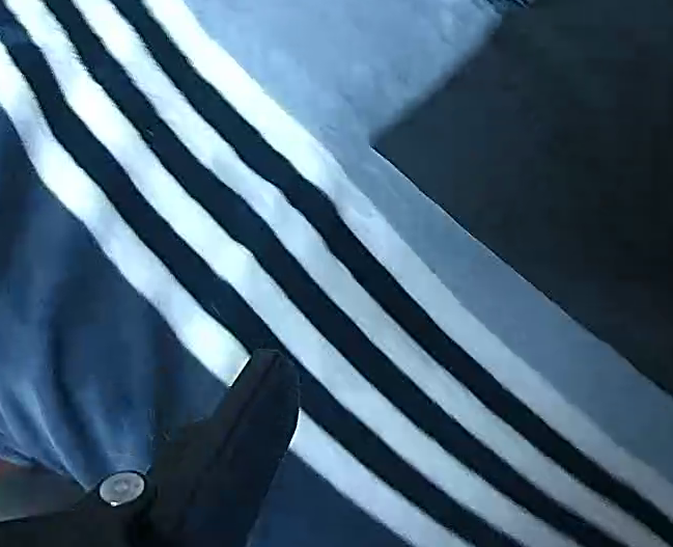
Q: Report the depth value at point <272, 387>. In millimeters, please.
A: 104 millimeters
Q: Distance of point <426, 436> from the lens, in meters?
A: 0.207 meters
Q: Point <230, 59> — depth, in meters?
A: 0.223 meters
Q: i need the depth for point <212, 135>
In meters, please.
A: 0.212 meters
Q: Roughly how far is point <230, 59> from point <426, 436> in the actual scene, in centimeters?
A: 14.9 centimeters
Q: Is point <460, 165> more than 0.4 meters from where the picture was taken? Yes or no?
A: No
